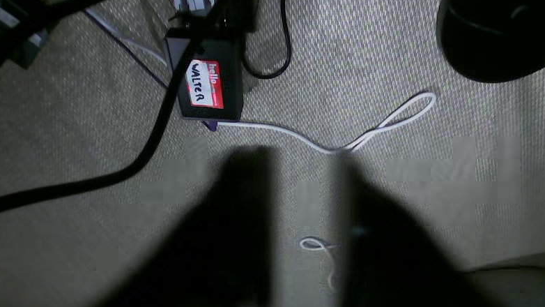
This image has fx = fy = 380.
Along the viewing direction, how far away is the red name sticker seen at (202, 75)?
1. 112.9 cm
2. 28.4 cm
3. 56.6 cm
3.
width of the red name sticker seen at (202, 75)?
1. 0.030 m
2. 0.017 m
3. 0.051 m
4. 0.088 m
3.
